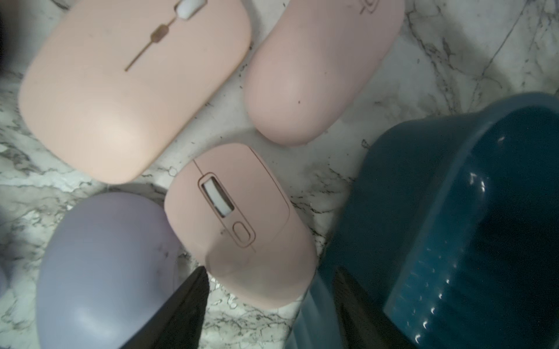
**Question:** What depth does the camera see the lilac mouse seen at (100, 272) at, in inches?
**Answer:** In this image, the depth of the lilac mouse seen at (100, 272) is roughly 3.6 in.

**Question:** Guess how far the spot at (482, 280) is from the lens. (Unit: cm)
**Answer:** Measured from the camera, the spot at (482, 280) is 15.7 cm away.

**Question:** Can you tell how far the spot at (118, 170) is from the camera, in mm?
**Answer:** The camera sees the spot at (118, 170) at a depth of 88 mm.

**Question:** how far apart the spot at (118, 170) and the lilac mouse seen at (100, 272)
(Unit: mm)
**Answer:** The actual distance between the spot at (118, 170) and the lilac mouse seen at (100, 272) is close to 45 mm.

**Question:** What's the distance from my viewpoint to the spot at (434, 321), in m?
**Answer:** Looking through the camera, the spot at (434, 321) is about 0.176 m away.

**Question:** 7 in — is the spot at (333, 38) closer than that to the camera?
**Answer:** yes

